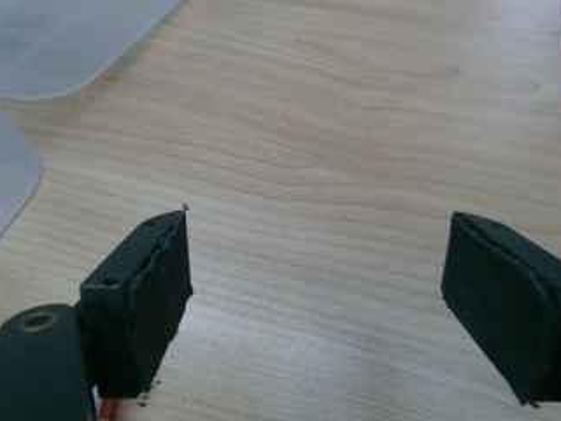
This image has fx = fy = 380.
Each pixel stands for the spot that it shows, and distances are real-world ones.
Can you estimate how far point (381,202) is from point (316,358)? -> ~75 mm
Point (381,202) is how far from the camera? -> ~174 mm
Is point (430,276) in excess of 87 mm from the lens? Return a boolean. -> true
Tell me the distance from the viewpoint to point (540,32). -> ~241 mm
